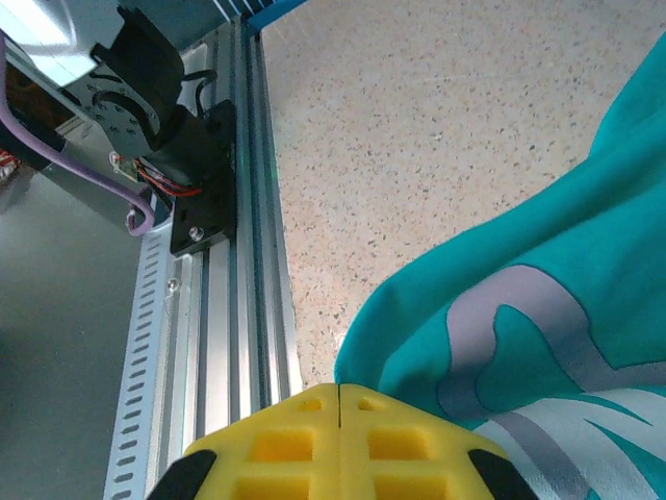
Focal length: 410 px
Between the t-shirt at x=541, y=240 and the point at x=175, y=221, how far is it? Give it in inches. 12.6
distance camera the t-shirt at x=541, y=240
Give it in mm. 212
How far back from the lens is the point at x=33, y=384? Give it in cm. 38.8
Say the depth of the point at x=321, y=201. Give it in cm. 33.2
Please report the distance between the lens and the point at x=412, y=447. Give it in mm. 72
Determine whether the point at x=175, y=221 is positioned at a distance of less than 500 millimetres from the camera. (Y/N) Y
